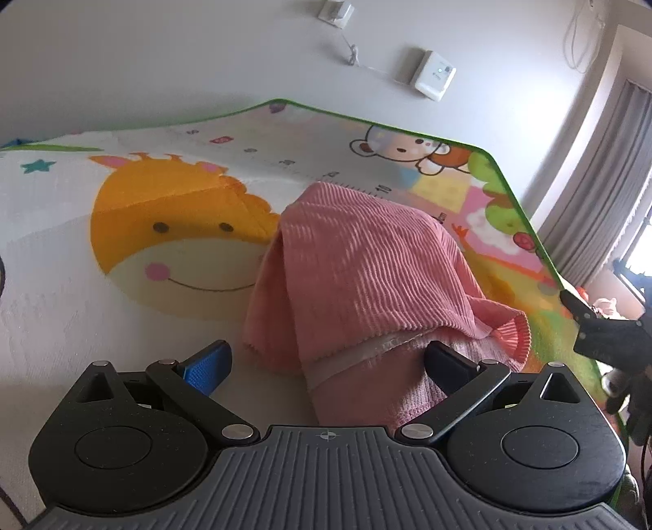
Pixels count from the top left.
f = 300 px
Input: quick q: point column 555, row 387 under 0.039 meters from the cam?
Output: No
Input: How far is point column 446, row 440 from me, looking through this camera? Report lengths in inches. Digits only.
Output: 2.4
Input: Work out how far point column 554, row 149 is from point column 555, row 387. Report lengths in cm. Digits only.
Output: 168.4
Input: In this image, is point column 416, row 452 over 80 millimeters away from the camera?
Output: No
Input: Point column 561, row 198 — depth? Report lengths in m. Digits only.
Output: 1.421
